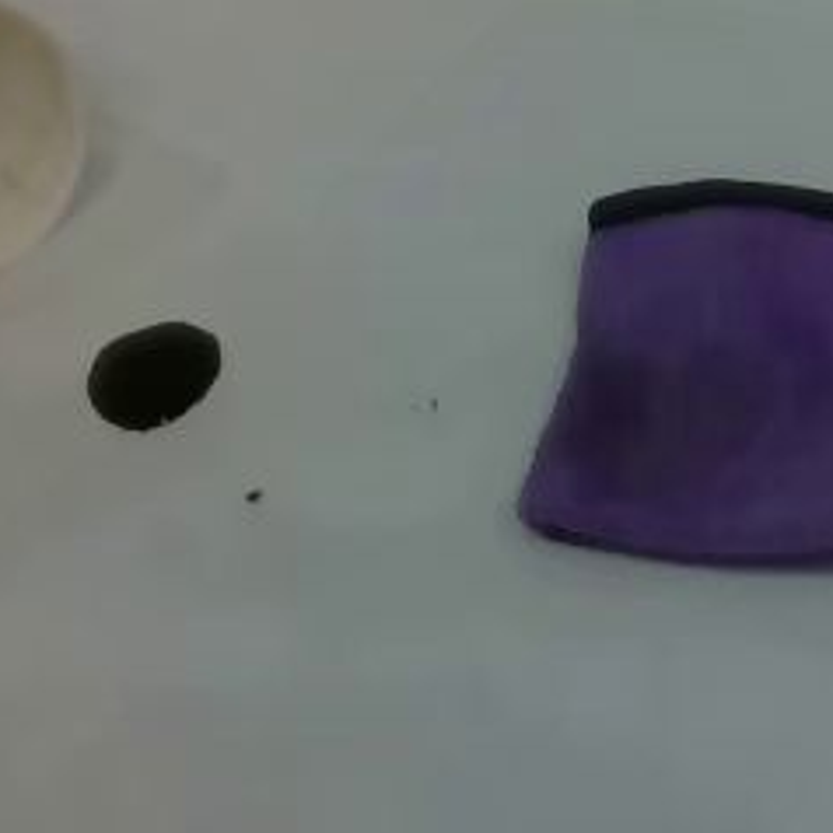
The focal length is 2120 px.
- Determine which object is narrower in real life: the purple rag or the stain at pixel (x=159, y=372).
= stain
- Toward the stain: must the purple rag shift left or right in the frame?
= left
